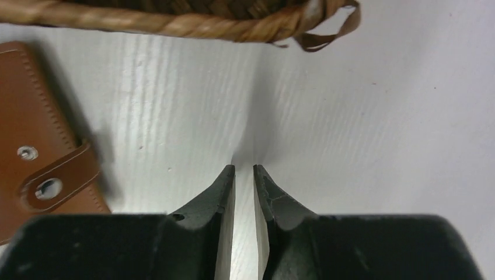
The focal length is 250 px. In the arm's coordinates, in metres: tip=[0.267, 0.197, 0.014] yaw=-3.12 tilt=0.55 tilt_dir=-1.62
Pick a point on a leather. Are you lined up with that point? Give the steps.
Leather: pixel (35, 128)
Going straight down, the gripper lands at: (243, 165)
Error right in the picture ~ -0.104 m
Error up in the picture ~ 0.030 m
Picture right, in the arm's axes = (cos(yaw), sin(yaw)) = (cos(-3.12), sin(-3.12)) = (-1.000, -0.022)
Picture up, in the arm's axes = (-sin(yaw), cos(yaw)) = (0.022, -1.000)
Move = error right * picture right + error up * picture up = -0.104 * (-1.000, -0.022) + 0.030 * (0.022, -1.000) = (0.105, -0.028) m
New position = tip + move = (0.267, 0.197) + (0.105, -0.028) = (0.372, 0.169) m
Distance to move = sqrt(0.105**2 + (-0.028)**2) = 0.109 m
Lined up (within 0.02 m)? 0.109 >= 0.02, so no
